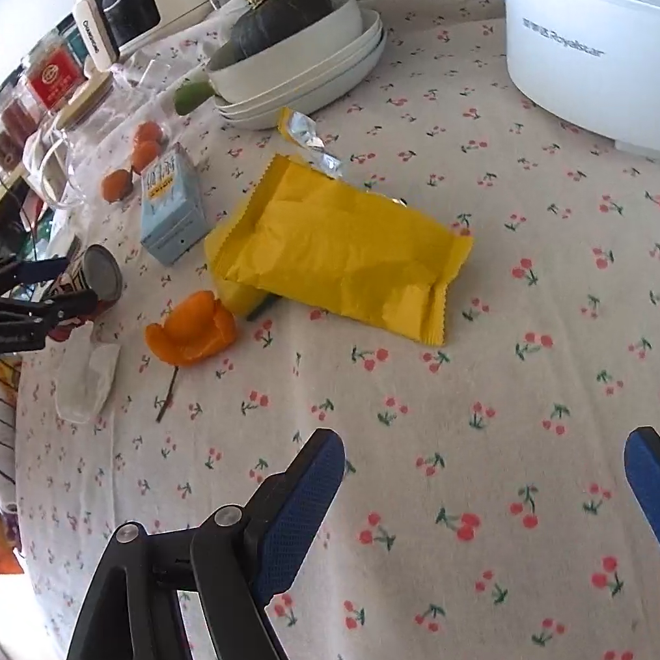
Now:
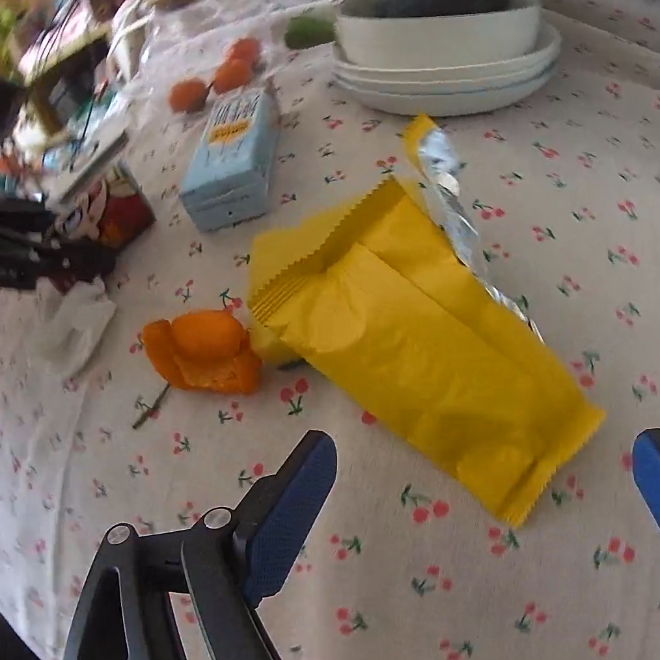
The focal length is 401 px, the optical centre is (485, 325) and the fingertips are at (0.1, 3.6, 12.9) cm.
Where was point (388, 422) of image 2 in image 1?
[325, 305]
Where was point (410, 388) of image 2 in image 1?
[325, 267]
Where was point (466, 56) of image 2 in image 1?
[312, 60]
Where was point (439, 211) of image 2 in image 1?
[310, 158]
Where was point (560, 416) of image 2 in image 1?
[438, 248]
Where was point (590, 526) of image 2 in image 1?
[503, 329]
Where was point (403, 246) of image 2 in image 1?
[296, 187]
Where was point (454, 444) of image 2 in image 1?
[372, 298]
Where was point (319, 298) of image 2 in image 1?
[254, 243]
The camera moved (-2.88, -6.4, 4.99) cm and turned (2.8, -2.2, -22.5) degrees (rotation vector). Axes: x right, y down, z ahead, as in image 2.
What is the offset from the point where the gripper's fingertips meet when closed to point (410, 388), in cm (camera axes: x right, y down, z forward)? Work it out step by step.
Same point in image 1: (325, 267)
Lens distortion: too large to triangulate
Depth by eye ≈ 12.8 cm
Right of the camera = (x − centre x) × depth ÷ focal length = (410 − 485) × 12.8 ÷ 401 = -2.4 cm
Down from the camera = (y − centre y) × depth ÷ focal length = (388 − 325) × 12.8 ÷ 401 = 2.0 cm
From the fingertips = (right, down, depth) − fingertips = (-2.4, 2.0, 12.8) − (0.1, 3.6, 12.9) = (-2.5, -1.6, -0.1) cm
Is that point where the fingertips would close? maybe
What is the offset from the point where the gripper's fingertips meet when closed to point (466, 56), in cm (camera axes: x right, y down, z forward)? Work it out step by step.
Same point in image 1: (312, 60)
Lens distortion: too large to triangulate
Depth by eye ≈ 20.7 cm
Right of the camera ≈ -1.2 cm
Down from the camera ≈ -16.5 cm
From the fingertips = (right, down, depth) − fingertips = (-1.2, -16.5, 20.7) − (0.1, 3.6, 12.9) = (-1.3, -20.1, 7.8) cm
Is that point where the fingertips would close? no
